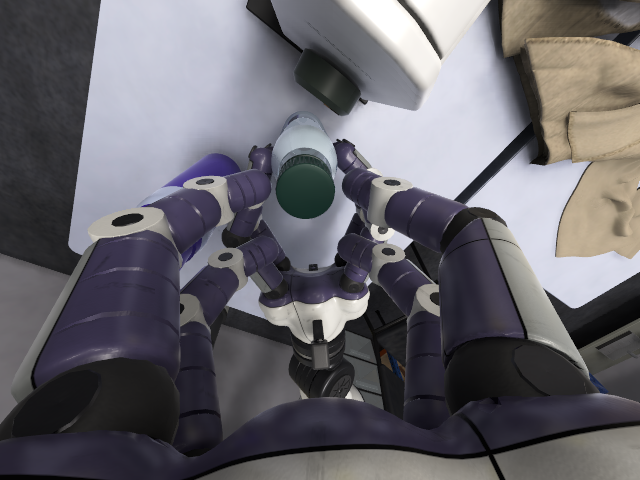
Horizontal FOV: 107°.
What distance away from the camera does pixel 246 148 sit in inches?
15.47

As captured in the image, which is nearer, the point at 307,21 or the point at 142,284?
the point at 142,284

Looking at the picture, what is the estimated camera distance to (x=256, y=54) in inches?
12.89

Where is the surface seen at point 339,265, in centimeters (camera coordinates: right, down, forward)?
(2.8, 3.7, 34.4)

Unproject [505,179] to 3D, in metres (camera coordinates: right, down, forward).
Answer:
(0.352, -0.115, 0.451)

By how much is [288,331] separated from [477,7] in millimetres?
1951

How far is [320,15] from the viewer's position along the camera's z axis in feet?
0.452

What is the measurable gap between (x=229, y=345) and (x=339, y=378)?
61.56 inches

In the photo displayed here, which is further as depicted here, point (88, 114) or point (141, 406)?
point (88, 114)

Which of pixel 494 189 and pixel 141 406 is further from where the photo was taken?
pixel 494 189

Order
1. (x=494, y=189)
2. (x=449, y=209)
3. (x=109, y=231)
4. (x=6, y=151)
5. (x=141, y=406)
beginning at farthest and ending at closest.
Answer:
(x=6, y=151)
(x=494, y=189)
(x=449, y=209)
(x=109, y=231)
(x=141, y=406)

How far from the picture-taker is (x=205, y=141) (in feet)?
1.257

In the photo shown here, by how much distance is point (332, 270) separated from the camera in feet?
1.114

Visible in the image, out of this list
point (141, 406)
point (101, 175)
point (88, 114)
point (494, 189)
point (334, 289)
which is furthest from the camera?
point (494, 189)

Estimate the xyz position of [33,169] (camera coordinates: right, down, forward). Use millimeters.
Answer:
(-1324, -326, 1099)

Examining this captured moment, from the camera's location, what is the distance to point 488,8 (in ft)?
1.038

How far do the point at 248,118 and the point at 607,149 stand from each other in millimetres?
555

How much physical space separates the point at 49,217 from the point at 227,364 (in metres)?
1.272

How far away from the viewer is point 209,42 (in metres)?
0.318

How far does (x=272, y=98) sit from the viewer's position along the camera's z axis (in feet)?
1.171

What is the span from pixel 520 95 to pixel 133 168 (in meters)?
0.639

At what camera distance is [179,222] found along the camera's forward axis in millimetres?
117

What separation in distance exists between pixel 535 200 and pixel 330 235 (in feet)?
1.377
